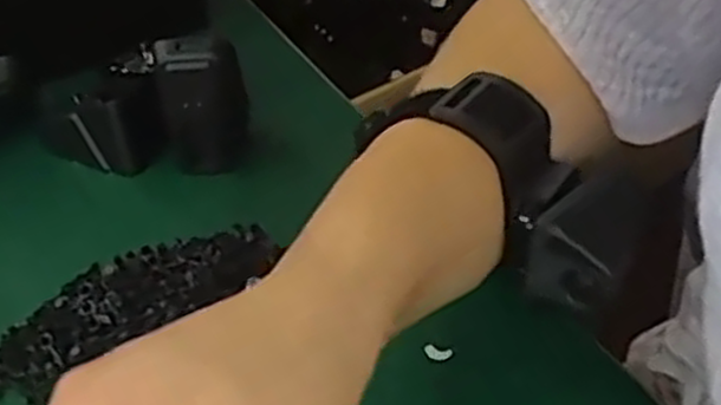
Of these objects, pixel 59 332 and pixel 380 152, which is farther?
pixel 59 332

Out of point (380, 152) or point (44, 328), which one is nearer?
point (380, 152)

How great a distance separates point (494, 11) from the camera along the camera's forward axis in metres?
0.358

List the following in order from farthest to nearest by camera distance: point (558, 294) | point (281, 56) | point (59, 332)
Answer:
point (281, 56) → point (59, 332) → point (558, 294)

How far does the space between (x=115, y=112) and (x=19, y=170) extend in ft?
0.193

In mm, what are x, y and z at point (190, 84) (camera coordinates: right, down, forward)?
(-82, -57, 432)

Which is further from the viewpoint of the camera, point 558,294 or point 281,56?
point 281,56

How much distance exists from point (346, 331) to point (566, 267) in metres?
0.089

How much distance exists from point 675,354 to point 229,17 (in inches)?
14.93

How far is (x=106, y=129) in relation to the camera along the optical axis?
1.508 feet

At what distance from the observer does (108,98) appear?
17.93 inches

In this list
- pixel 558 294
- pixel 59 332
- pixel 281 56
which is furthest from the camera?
pixel 281 56

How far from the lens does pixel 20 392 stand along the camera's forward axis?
35.0cm

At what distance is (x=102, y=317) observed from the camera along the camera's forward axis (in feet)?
1.198

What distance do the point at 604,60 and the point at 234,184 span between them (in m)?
0.205

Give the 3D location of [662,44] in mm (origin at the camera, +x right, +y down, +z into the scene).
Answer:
(105, -55, 325)

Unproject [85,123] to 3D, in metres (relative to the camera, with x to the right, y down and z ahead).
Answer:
(-0.143, -0.041, 0.459)

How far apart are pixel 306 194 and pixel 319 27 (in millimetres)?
500

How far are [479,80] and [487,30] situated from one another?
45mm

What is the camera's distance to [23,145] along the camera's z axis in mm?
463

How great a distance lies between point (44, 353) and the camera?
0.361 m

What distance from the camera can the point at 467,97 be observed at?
12.21 inches

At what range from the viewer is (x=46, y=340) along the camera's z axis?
36.3cm
